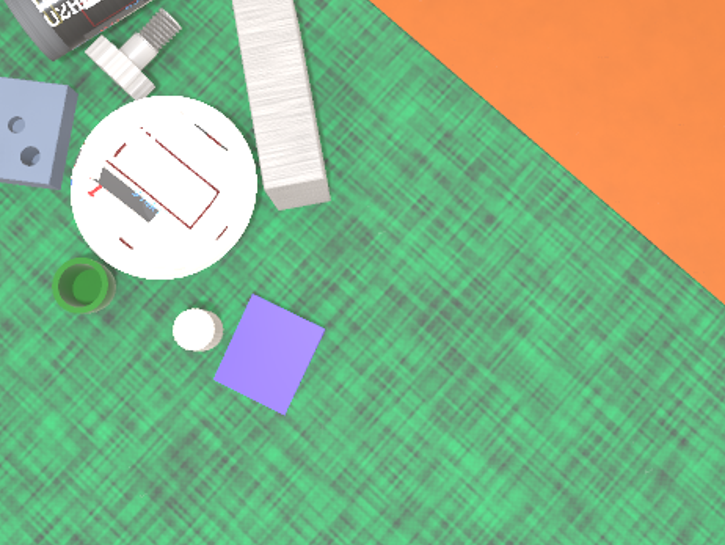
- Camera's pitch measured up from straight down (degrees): 5
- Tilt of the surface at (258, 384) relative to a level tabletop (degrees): 11
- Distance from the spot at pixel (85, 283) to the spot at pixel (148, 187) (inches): 3.0
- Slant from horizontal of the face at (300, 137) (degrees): 0
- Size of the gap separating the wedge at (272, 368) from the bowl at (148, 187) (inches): 1.4
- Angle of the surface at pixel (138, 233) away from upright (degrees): 49
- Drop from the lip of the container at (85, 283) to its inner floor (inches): 0.9
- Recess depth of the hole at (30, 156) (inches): 0.8
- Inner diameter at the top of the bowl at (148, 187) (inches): 4.6
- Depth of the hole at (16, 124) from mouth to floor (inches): 0.3
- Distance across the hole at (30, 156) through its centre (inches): 0.5
